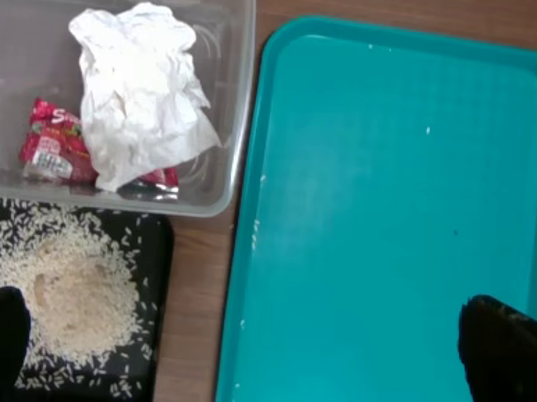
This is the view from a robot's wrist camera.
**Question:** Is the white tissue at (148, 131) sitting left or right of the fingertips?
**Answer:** left

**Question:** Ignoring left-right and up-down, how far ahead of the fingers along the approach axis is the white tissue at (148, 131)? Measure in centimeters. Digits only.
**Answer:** 27.4

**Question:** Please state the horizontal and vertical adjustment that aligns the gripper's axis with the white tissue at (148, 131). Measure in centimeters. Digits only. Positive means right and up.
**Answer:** (-8.2, -7.7)

